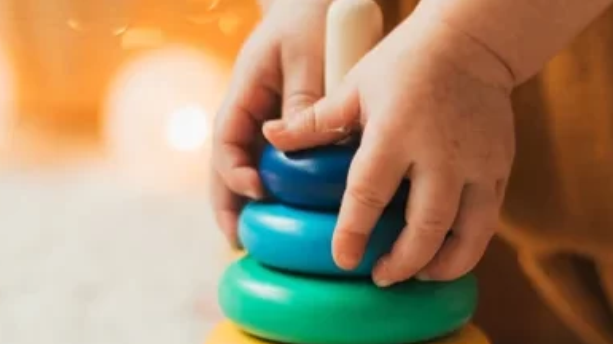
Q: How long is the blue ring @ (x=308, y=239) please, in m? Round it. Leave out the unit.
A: 0.05
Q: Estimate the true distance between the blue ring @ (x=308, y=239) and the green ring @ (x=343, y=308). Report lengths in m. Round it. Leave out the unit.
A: 0.03
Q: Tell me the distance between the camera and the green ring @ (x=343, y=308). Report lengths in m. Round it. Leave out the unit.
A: 0.68
